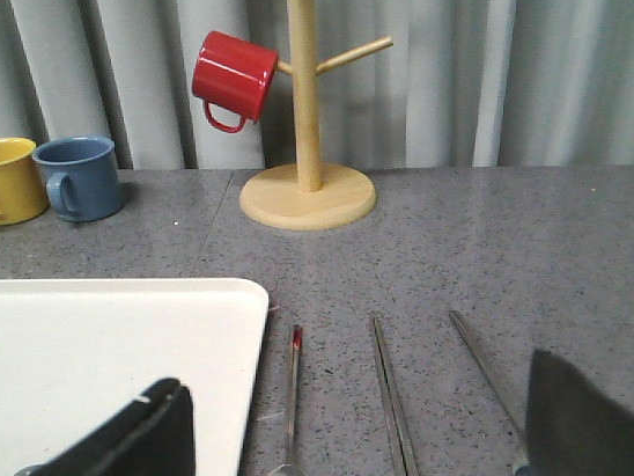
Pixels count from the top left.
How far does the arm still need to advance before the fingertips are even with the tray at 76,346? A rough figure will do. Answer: Approx. 27 cm.
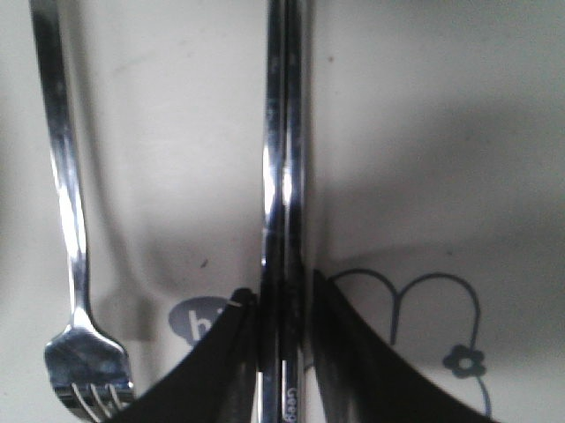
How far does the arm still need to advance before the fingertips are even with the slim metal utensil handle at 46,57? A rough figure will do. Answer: Approx. 2 cm.
